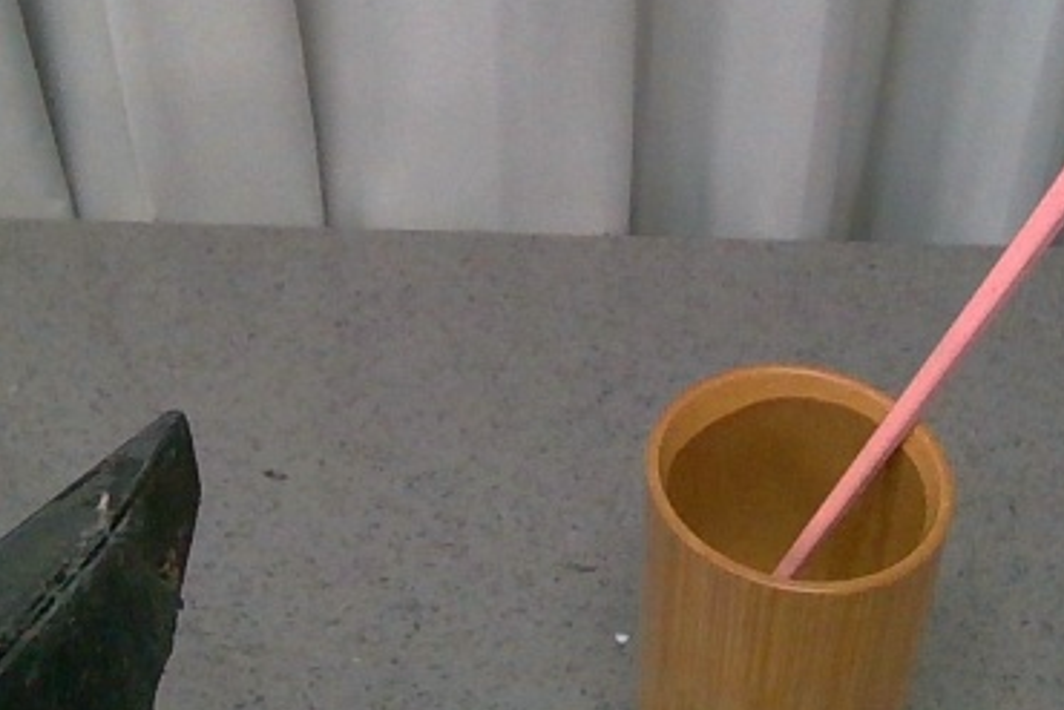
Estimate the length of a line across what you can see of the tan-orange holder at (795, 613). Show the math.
Actual size ≈ 7.5 cm
Edge pixels: (644, 610), (925, 618)
Size in the image = √((925 - 644)² + (618 - 610)²) = 281 px
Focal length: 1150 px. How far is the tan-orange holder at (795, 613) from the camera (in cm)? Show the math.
Depth = focal length × actual size / size in the image = 1150 × 7.5 / 281 = 30.7 cm
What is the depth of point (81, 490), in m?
0.088
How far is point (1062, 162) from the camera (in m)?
0.631
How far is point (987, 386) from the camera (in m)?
0.529
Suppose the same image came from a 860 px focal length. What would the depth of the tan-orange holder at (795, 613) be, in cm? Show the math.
Depth = focal length × actual size / size in the image = 860 × 7.5 / 281 = 23.0 cm
